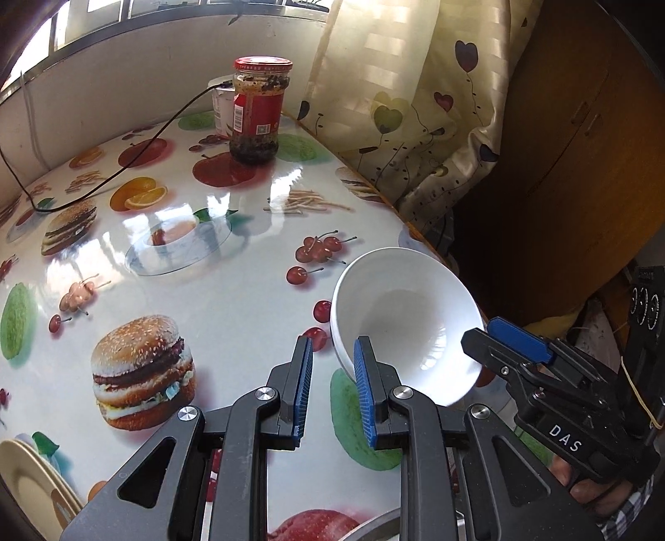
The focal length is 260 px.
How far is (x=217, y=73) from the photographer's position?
1.028ft

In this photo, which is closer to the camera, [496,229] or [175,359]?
[175,359]

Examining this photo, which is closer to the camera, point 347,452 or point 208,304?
point 347,452

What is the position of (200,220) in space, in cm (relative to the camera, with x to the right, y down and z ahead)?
(-13.0, -5.8, 22.6)

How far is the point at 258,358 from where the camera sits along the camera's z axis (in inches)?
6.80

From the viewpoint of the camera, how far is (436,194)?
1.473ft

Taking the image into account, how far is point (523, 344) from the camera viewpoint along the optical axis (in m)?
0.146

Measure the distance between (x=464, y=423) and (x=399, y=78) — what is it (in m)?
0.442

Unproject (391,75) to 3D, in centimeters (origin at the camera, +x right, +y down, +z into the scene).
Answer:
(9.7, -32.5, 30.3)

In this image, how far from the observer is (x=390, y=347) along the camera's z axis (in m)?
0.152

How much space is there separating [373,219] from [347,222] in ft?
0.111

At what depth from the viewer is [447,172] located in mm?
430

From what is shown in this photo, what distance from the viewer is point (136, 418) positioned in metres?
0.120

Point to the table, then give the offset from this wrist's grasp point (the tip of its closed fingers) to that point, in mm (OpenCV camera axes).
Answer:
(233,299), offset (-77, -18, 62)

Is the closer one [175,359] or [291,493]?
[291,493]

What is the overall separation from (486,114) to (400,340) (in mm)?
453

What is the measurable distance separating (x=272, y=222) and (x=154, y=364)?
17.0cm

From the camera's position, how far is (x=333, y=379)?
0.177m
